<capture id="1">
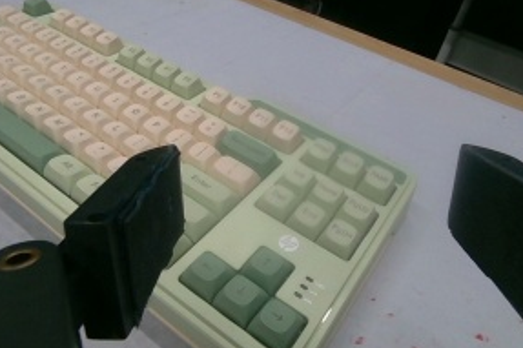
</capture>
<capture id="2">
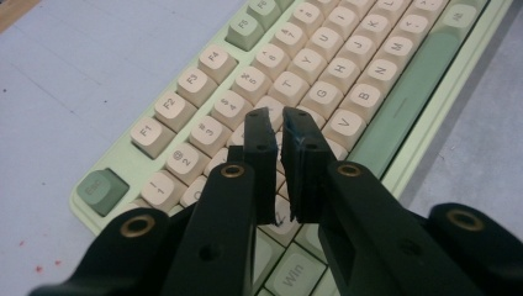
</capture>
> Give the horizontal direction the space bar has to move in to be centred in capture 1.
right
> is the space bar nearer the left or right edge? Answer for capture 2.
right
